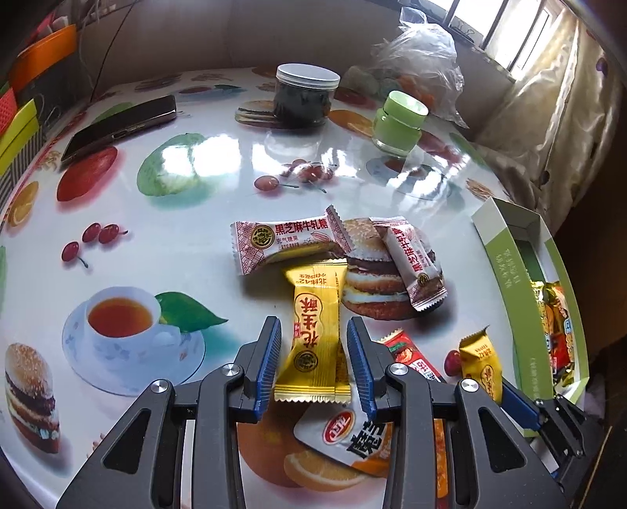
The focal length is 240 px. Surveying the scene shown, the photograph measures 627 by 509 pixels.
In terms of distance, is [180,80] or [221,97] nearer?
[221,97]

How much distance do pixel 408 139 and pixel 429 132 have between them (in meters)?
0.14

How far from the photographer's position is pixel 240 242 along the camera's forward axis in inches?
5.39

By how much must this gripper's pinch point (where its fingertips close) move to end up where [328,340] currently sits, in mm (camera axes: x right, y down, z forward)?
(9, 3, -17)

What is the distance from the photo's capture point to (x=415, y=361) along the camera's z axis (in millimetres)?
121

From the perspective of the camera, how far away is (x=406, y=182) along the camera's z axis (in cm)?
22.3

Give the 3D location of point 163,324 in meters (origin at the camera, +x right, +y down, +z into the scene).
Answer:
(-0.084, 0.035, 0.115)

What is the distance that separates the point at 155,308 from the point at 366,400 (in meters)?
0.12

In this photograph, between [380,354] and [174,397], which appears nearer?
[174,397]

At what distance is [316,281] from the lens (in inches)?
5.00

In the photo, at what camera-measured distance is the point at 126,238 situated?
13.3 centimetres

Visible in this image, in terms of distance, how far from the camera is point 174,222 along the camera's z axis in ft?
0.48

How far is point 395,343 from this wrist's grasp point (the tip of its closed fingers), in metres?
0.05

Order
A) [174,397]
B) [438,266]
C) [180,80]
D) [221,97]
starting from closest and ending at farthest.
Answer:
1. [174,397]
2. [438,266]
3. [221,97]
4. [180,80]

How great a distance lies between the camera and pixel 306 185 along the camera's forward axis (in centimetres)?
18.8

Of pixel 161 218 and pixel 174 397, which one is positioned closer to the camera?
pixel 174 397

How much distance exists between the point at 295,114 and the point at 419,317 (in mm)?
234

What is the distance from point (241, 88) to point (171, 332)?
13.22 inches

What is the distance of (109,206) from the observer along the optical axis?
14.1cm

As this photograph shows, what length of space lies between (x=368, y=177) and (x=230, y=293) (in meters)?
0.16

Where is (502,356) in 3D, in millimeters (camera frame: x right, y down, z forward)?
(164, 80, 147)

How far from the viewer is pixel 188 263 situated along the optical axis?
136 millimetres

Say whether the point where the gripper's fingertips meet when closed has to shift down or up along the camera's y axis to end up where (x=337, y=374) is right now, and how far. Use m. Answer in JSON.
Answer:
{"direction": "down", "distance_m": 0.020}

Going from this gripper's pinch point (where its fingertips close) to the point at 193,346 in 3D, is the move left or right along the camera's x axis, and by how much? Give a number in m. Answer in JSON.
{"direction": "left", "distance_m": 0.063}

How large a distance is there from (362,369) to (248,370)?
4.2 cm

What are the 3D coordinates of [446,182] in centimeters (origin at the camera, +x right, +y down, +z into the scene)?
(16.2, -9.7, 24.6)

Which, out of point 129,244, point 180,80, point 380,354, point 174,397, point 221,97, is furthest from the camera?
point 180,80
